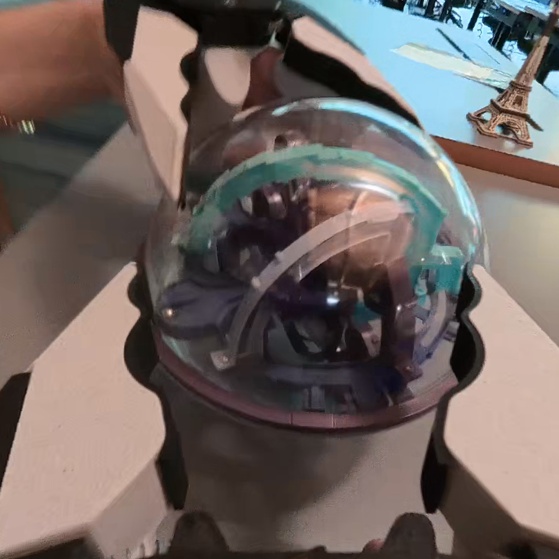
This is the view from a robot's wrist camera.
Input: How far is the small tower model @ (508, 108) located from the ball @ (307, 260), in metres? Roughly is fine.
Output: 0.63m.
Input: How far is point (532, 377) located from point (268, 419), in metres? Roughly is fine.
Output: 0.08m.
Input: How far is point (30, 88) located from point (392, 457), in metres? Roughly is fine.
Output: 0.32m.
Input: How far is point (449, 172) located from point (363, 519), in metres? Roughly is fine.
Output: 0.16m.
